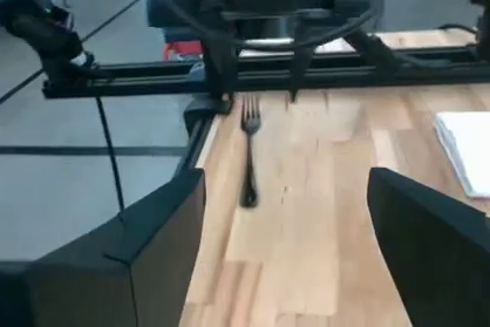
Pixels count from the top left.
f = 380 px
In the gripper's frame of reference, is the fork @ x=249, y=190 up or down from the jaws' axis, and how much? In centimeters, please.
13.2cm down
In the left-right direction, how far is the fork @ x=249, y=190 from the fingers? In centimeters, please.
1.1cm left
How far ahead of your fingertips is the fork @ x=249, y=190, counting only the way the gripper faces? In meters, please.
0.213m
